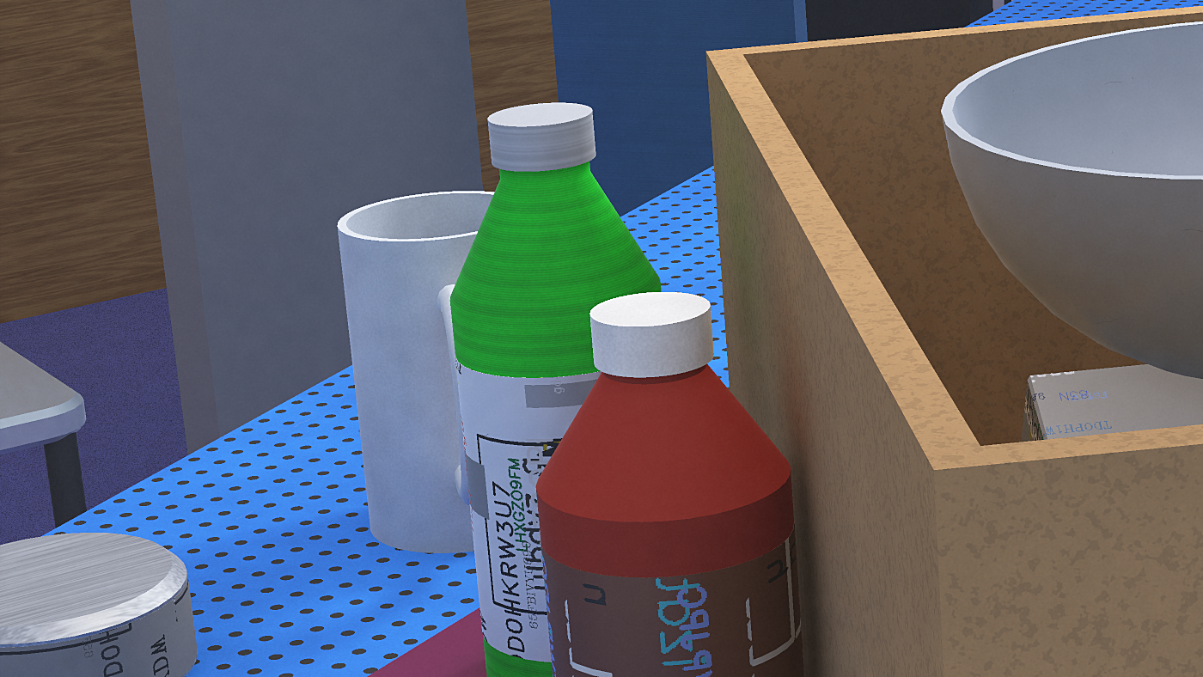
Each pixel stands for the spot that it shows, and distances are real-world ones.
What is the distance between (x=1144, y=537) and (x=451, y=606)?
438mm

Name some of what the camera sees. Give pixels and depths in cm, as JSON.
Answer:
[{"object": "bottle", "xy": [667, 513], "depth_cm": 69.8}]

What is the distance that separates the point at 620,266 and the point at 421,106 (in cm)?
253.2

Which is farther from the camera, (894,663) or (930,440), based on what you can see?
(894,663)

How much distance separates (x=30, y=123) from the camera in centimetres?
434.1

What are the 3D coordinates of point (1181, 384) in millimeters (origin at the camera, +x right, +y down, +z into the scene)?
(155, 12, 772)

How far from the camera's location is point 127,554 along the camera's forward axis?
897 millimetres

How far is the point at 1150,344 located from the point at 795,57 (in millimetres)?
189

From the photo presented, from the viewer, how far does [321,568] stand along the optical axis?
38.23 inches

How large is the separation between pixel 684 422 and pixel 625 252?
12.6 cm

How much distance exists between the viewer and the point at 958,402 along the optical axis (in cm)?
92.3

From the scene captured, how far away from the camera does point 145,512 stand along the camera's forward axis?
1039mm

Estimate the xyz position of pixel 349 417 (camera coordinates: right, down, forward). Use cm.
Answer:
(-9.9, 3.1, 112.7)

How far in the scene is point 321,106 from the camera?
314.7 centimetres

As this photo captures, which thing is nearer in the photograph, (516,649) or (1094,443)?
(1094,443)

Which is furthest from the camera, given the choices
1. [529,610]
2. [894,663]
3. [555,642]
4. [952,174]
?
[952,174]

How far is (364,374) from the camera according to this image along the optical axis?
0.972 meters

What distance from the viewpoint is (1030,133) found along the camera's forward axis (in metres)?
0.829
